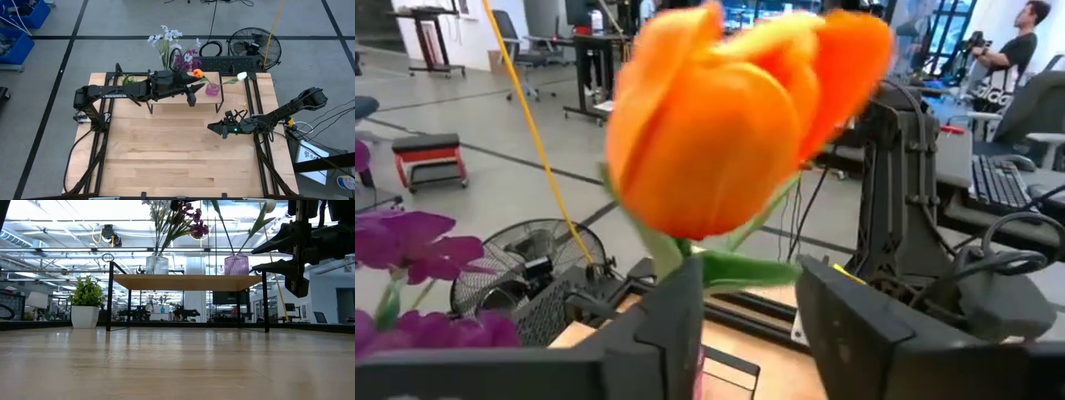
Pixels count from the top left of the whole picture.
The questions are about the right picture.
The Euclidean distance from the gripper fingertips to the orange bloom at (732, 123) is 0.045 meters.
